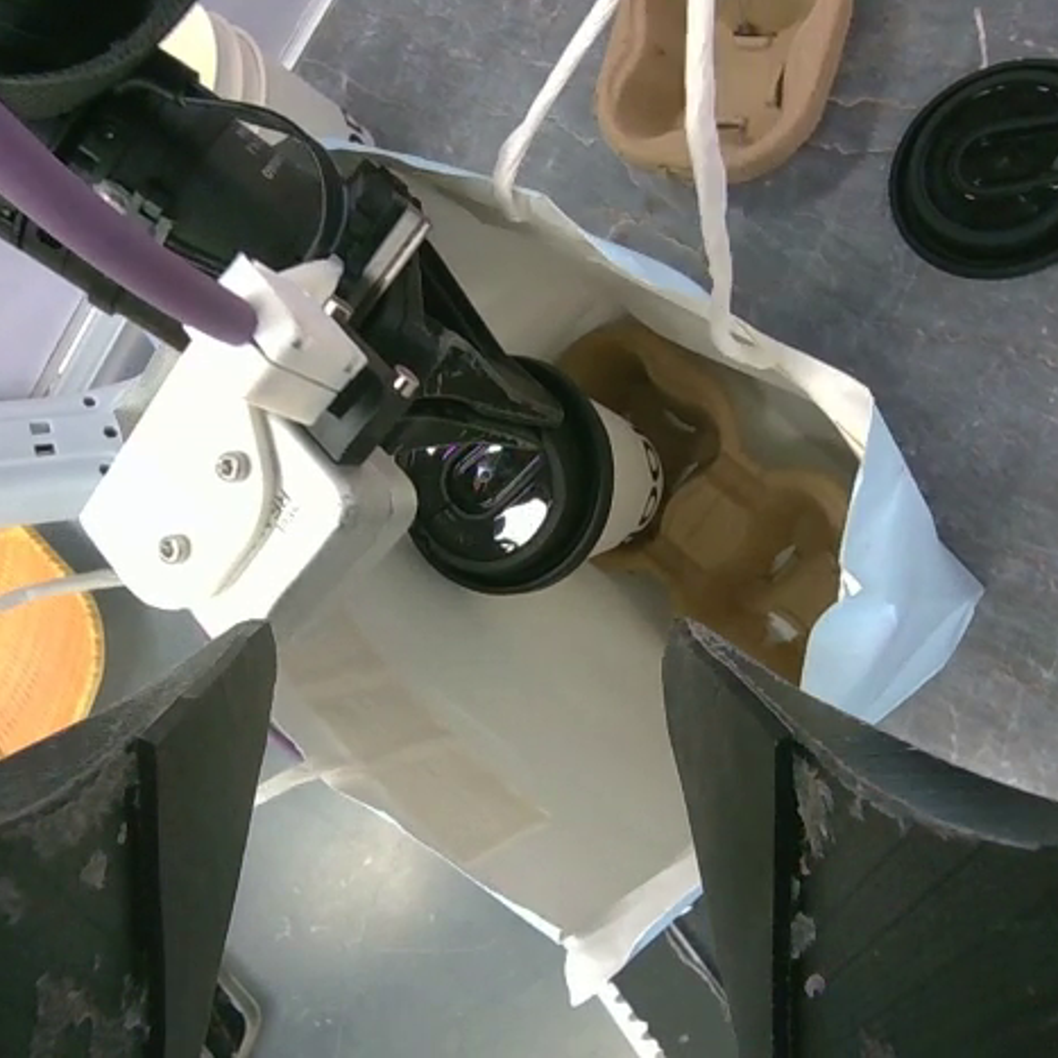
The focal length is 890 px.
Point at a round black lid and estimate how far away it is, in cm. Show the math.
Position in the image: (1000, 186)
Edges: (989, 277), (1016, 61)
Size in pixels = √((1016 - 989)² + (277 - 61)²) = 218 px
Physical size ≈ 8.7 cm
Depth = focal length · physical size / size in pixels = 890 · 8.7 / 218 = 35.5 cm
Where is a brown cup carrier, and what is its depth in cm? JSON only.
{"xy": [744, 538], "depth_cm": 39.8}
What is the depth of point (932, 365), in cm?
39.1
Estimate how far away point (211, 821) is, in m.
0.112
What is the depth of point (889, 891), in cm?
6.9
